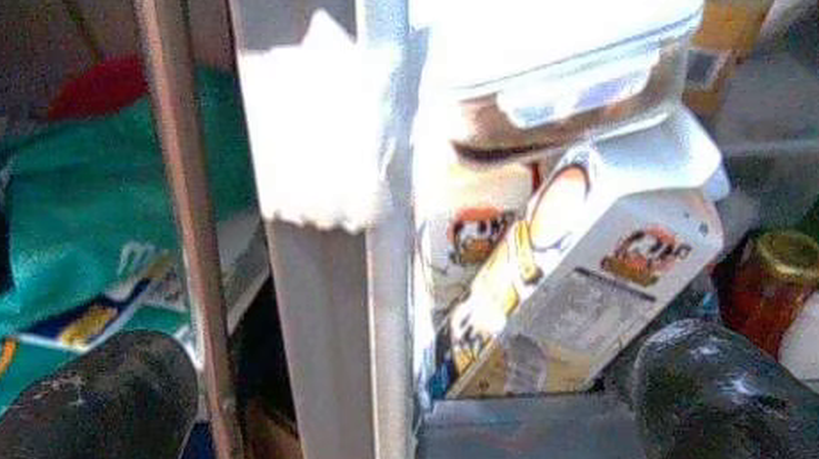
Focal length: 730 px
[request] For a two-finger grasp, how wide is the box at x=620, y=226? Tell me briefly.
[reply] About 86 mm, judging by the image.
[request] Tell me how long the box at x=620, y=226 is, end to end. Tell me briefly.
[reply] It measures roughly 192 mm.
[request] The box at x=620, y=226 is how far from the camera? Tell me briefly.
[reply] Roughly 340 mm.
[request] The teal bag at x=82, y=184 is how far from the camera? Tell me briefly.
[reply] About 494 mm from the camera.
